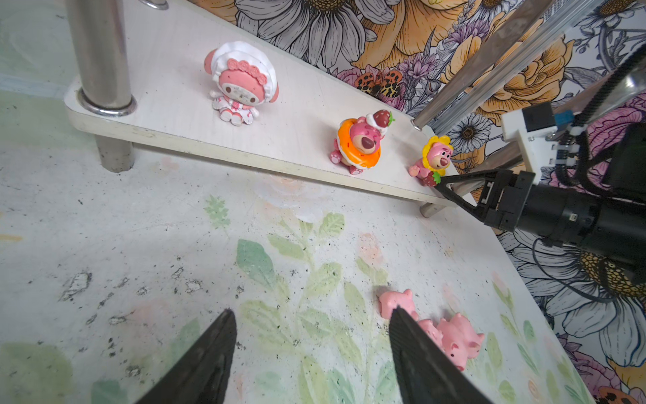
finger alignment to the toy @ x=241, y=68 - 53 mm left, then 90 mm up
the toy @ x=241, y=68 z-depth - 171 mm
